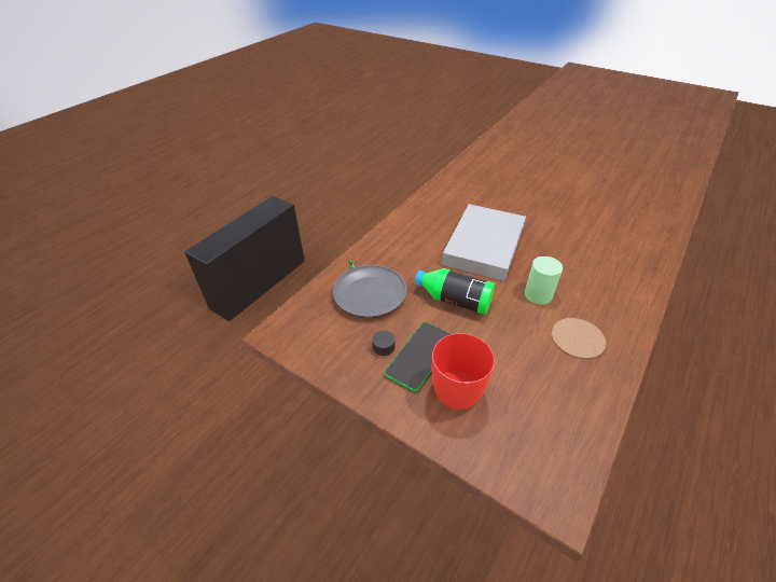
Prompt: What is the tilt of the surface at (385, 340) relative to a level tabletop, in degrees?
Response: About 1°.

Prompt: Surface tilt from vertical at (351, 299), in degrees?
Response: About 89°.

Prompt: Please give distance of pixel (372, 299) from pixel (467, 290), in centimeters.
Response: About 20 centimetres.

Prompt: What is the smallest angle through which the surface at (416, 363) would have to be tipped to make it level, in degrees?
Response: About 0°.

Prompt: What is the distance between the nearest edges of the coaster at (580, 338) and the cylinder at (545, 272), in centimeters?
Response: About 5 centimetres.

